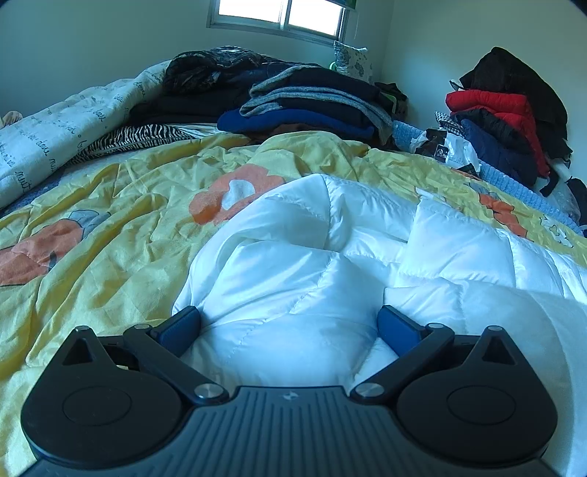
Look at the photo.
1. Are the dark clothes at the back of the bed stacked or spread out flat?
They are stacked in a pile.
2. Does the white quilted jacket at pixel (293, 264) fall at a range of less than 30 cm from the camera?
Yes
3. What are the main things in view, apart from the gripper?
Bed, bedspread, puffy garment, piles of clothes, pillow, window
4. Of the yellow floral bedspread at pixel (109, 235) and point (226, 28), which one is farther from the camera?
Point (226, 28)
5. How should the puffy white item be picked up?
Pinch a fold gently and lift slowly
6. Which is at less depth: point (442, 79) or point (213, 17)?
Point (213, 17)
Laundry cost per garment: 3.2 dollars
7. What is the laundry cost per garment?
3.2 dollars
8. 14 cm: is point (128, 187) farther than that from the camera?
Yes
